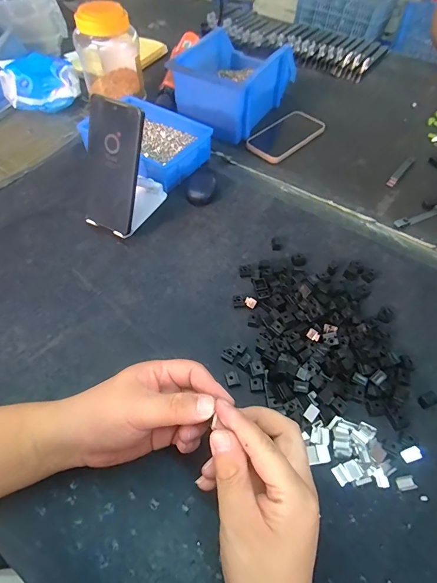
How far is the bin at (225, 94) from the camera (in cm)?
66.8
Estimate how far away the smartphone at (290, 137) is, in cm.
64.6
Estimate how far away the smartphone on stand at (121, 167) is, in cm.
46.5
